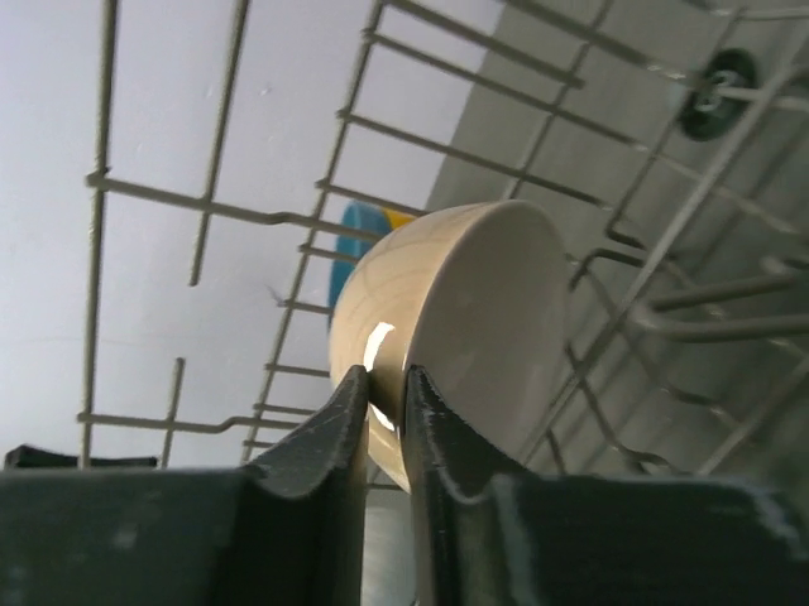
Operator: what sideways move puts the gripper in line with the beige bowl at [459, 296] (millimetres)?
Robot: 23 mm to the right
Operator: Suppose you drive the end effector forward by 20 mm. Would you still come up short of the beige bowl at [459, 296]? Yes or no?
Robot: Yes
